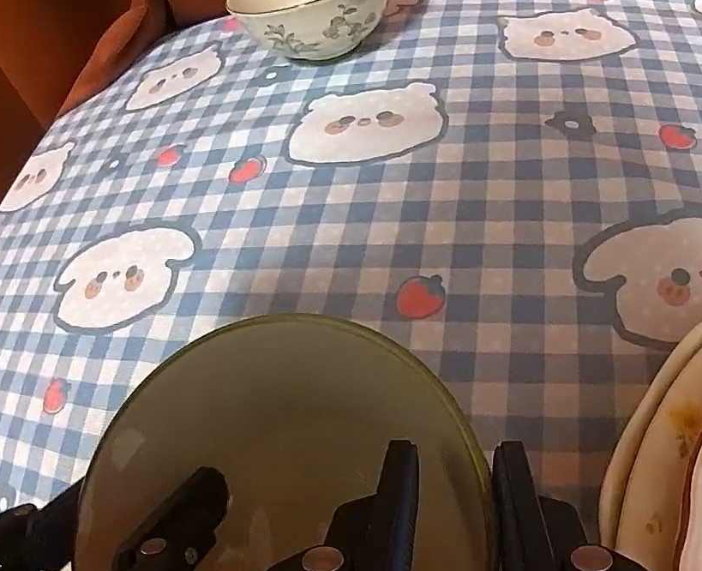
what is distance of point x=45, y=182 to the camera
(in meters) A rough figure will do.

0.42 meters.

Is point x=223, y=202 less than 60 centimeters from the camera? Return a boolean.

True

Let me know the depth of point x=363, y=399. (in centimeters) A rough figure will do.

14 centimeters.

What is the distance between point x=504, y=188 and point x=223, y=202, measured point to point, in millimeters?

168 millimeters.

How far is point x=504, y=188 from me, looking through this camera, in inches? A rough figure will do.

10 inches.

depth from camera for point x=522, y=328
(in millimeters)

218 millimeters.

